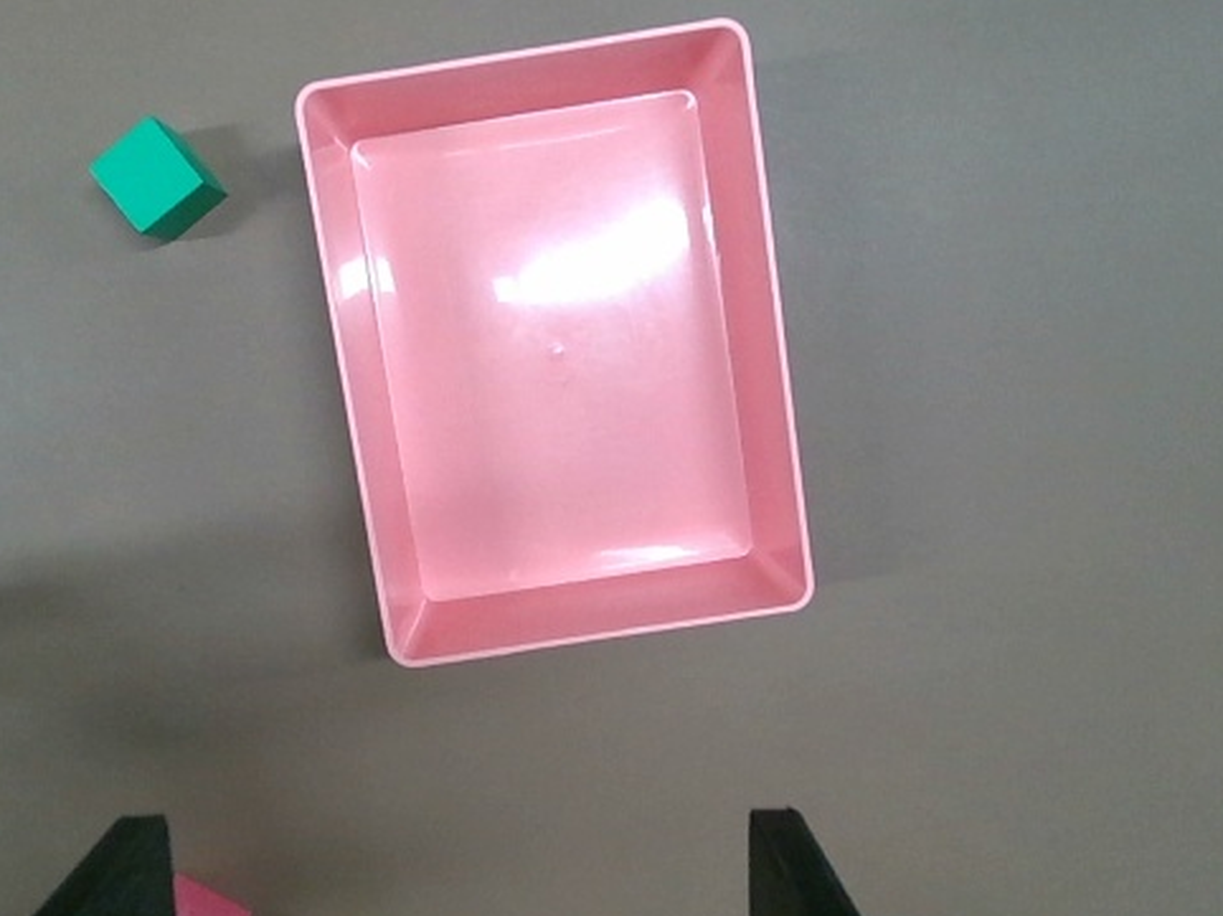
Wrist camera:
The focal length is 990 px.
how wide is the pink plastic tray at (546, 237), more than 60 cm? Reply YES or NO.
NO.
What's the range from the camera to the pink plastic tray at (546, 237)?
61.4 cm.
